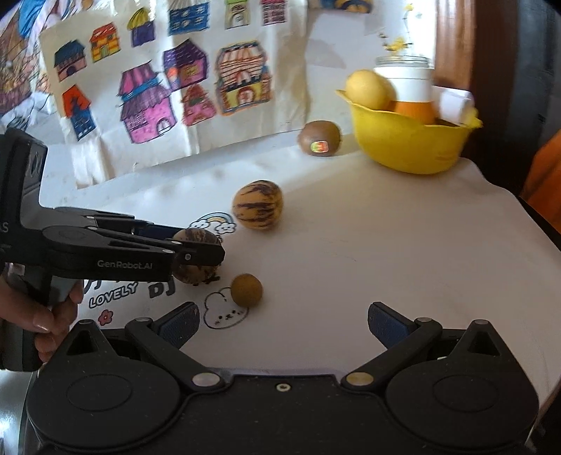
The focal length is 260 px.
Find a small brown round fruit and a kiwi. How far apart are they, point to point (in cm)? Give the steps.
Small brown round fruit: pixel (246, 289), depth ≈ 20.4 cm
Kiwi: pixel (320, 136), depth ≈ 35.7 cm
Gap across the image ≈ 20.8 cm
Depth gap = 35.7 - 20.4 = 15.3 cm
Straight-line distance = √(gap across the image² + depth gap²) = √(20.8² + 15.3²) = 25.8 cm
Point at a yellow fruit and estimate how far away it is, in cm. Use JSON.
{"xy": [367, 89], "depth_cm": 26.5}
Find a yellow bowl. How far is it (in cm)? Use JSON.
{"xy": [404, 144], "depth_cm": 28.6}
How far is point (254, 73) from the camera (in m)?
0.315
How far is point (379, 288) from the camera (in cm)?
21.7
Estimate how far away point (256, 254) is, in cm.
25.8
